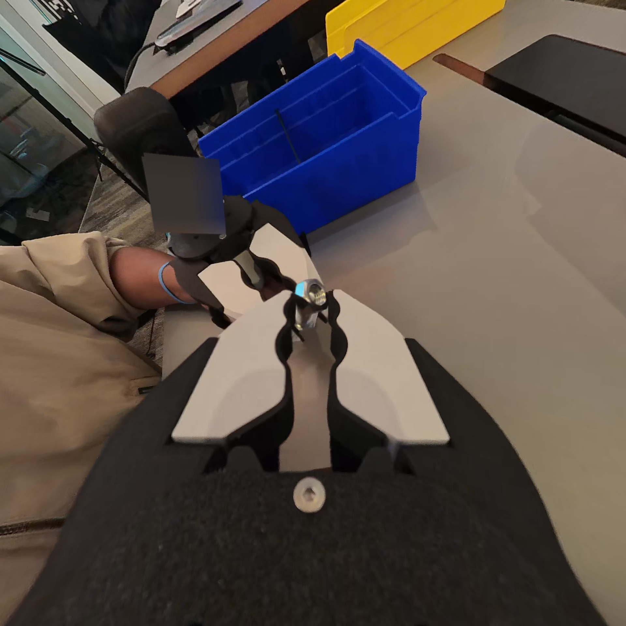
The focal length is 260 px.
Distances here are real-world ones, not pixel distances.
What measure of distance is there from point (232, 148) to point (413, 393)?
49.9 cm

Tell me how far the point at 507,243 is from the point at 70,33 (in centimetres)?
247.4

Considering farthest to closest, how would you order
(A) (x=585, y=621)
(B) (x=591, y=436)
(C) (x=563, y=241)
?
(C) (x=563, y=241) > (B) (x=591, y=436) > (A) (x=585, y=621)

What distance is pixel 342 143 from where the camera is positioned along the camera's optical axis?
276mm

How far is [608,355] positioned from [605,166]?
0.20 metres

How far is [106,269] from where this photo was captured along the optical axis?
379 millimetres

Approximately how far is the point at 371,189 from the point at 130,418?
13.97 inches

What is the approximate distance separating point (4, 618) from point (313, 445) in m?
0.27

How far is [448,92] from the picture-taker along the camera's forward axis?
1.327 ft

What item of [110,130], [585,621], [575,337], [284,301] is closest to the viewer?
[585,621]

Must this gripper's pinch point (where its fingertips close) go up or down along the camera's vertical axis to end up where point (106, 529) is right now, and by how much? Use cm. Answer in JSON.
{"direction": "down", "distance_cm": 4.9}

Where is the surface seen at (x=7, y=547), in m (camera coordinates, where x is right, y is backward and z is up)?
(-0.266, -0.229, -0.204)

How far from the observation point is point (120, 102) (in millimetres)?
146

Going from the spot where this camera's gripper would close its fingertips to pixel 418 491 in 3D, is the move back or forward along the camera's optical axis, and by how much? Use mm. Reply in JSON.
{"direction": "back", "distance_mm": 94}

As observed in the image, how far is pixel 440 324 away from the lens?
256 millimetres

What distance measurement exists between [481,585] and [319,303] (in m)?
0.11

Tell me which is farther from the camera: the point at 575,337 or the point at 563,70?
the point at 563,70

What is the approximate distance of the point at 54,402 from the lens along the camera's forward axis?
0.30m

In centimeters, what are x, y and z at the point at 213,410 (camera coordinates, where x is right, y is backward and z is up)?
(-2.6, -6.9, -2.6)

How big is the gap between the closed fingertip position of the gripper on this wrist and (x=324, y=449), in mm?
170

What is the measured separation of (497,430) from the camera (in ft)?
0.21

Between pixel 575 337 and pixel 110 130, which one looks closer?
pixel 110 130

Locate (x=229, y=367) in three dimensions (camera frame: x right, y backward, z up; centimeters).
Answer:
(-2.6, -8.2, -1.7)

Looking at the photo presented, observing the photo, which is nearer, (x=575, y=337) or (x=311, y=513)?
(x=311, y=513)

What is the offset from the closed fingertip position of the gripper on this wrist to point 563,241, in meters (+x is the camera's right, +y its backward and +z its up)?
(0.236, -0.104, 0.058)

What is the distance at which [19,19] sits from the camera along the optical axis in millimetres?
3048

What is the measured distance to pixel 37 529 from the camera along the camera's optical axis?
0.25m
